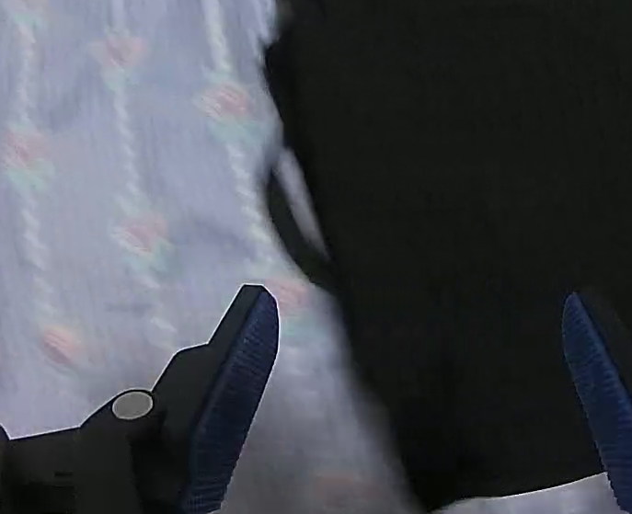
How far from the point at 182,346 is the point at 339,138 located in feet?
0.360

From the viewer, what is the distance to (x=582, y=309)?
10.1cm

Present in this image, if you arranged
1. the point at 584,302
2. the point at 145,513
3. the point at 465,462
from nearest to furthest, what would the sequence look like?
the point at 145,513 → the point at 584,302 → the point at 465,462

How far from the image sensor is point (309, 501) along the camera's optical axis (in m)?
0.227

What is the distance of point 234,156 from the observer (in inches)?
9.61

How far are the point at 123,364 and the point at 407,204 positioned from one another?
138mm

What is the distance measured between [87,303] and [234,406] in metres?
0.164

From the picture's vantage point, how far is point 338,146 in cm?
23.3

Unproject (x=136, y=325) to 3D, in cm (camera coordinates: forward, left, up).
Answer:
(23.3, 7.6, -3.1)

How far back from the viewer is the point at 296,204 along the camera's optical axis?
0.243 metres

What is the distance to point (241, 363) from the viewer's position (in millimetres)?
97

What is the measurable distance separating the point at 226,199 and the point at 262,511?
0.134 metres

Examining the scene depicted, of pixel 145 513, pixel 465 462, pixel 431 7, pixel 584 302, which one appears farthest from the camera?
pixel 431 7

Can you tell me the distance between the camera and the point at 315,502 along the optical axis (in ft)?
0.746

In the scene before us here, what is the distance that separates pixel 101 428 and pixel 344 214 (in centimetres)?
16.8

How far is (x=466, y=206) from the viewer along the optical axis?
0.767ft

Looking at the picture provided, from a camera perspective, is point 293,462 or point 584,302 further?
point 293,462

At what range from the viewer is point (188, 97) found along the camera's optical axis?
0.247m

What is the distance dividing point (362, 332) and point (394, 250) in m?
0.036

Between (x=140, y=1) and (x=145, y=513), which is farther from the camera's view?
(x=140, y=1)

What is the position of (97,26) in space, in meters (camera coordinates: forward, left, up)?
(0.251, 0.113, 0.108)

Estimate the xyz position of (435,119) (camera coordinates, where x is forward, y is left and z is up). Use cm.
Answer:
(23.6, -5.1, 5.9)
